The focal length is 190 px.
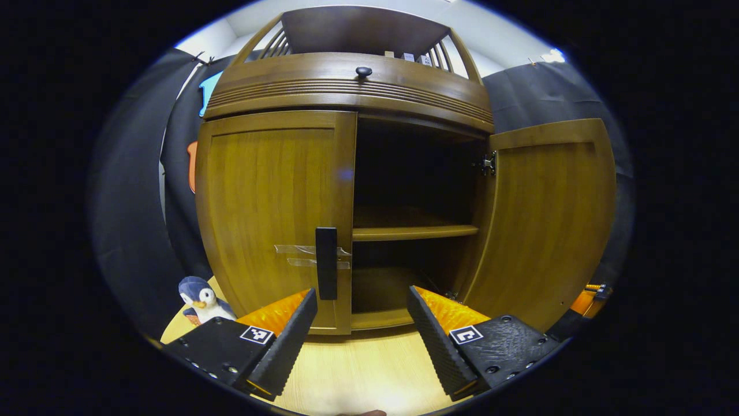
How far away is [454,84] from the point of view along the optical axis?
0.255m

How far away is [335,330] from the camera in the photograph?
1.166 ft

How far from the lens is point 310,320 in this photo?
0.366 feet

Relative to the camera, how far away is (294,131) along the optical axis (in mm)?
236

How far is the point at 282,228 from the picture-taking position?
0.896 ft

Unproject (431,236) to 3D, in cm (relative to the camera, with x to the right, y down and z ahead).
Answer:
(11.6, 5.5, 31.9)

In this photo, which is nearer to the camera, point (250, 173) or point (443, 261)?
point (250, 173)

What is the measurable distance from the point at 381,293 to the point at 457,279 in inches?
9.30

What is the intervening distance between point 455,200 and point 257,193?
1.422 feet

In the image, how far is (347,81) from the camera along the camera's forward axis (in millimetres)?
229

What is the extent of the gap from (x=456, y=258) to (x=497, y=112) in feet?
1.354

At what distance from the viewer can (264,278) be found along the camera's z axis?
29.0 centimetres

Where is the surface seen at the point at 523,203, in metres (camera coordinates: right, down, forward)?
(0.271, -0.012, 0.238)

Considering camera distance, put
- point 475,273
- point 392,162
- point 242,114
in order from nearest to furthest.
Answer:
point 242,114 → point 475,273 → point 392,162

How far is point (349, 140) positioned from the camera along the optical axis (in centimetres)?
25.6

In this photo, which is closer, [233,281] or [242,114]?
[242,114]

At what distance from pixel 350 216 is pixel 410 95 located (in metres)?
0.254

